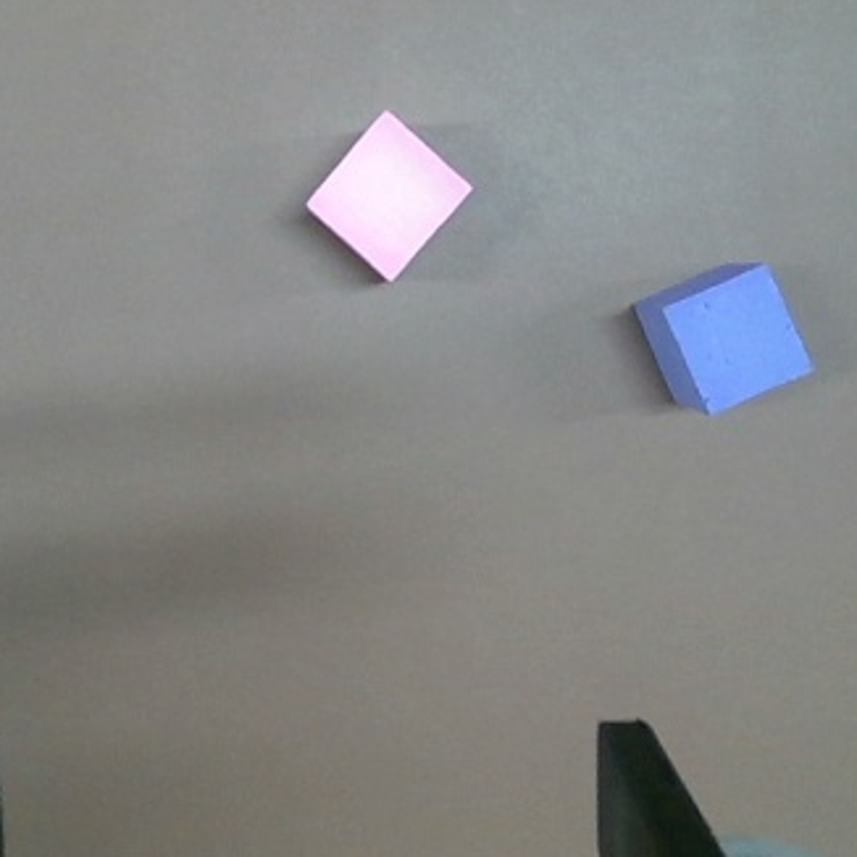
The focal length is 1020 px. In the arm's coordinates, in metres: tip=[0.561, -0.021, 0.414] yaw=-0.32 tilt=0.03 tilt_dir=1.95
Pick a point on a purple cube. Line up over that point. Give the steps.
Purple cube: pixel (721, 335)
Spot straight below the gripper: (356, 402)
Gap right in the picture ~ 0.187 m
Gap up in the picture ~ 0.040 m
Picture right, in the arm's axes = (cos(yaw), sin(yaw)) = (cos(-0.32), sin(-0.32)) = (0.949, -0.315)
Picture up, in the arm's axes = (-sin(yaw), cos(yaw)) = (0.315, 0.949)
Move = gap right * picture right + gap up * picture up = 0.187 * (0.949, -0.315) + 0.040 * (0.315, 0.949) = (0.190, -0.021) m
Goal = tip + move = (0.561, -0.021) + (0.190, -0.021) = (0.751, -0.042) m
Length of the move = sqrt(0.190**2 + (-0.021)**2) = 0.191 m
Lined up to begin with (within 0.02 m)? 0.191 >= 0.02, so no
